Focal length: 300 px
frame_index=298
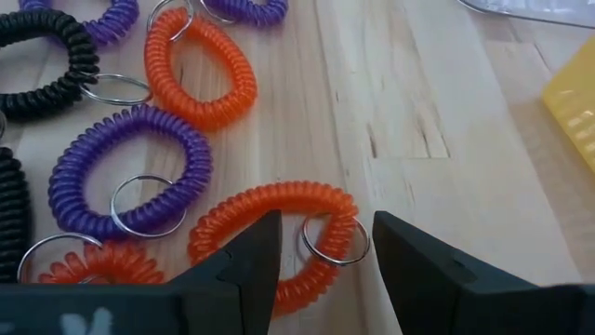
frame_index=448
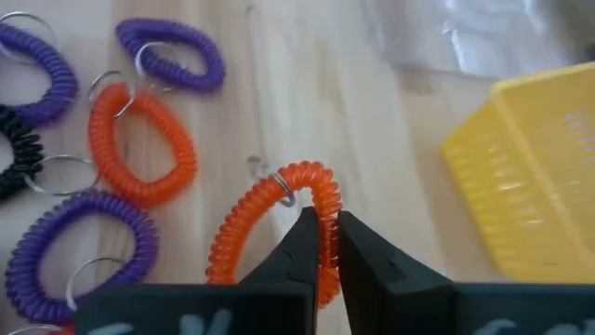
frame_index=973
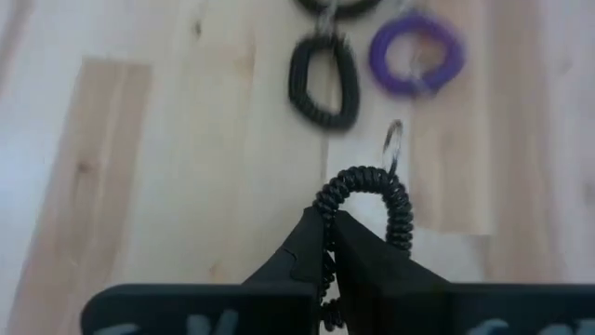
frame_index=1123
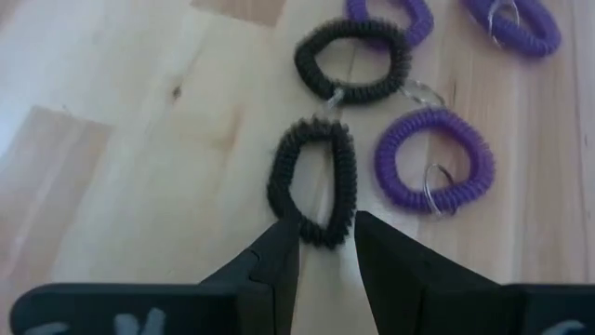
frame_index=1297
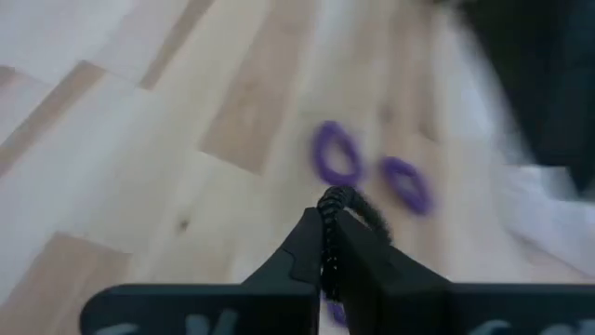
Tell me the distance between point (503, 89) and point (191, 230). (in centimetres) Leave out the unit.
16.5

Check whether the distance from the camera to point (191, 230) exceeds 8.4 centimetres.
yes

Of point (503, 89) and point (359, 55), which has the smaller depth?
point (503, 89)

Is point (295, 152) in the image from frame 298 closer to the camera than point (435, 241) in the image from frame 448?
yes

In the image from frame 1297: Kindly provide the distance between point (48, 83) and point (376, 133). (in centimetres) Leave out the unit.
23.2

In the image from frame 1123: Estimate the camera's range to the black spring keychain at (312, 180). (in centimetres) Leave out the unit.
13.3

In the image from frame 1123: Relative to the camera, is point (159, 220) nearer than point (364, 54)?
yes

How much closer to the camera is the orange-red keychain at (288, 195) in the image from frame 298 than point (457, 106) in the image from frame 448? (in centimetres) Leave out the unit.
10.8

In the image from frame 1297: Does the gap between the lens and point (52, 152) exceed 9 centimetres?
yes

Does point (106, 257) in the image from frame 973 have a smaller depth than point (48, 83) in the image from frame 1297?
yes

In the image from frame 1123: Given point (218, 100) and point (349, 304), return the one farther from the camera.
point (218, 100)

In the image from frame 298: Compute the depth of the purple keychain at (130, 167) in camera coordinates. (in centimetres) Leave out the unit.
11.2

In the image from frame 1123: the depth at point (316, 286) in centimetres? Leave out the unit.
12.0

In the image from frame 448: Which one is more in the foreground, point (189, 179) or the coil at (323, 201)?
coil at (323, 201)

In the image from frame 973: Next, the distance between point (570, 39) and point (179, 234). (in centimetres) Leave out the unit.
25.1

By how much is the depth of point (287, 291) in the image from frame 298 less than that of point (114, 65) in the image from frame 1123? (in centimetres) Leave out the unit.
4.2

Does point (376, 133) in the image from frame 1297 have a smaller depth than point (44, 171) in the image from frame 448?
no

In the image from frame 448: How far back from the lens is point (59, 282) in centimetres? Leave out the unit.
12.0

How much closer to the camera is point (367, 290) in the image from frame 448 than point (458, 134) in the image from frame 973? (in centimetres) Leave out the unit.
9.6

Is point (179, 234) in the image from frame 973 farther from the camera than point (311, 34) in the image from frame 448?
no

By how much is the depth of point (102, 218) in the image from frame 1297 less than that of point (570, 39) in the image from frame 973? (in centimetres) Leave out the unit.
2.5

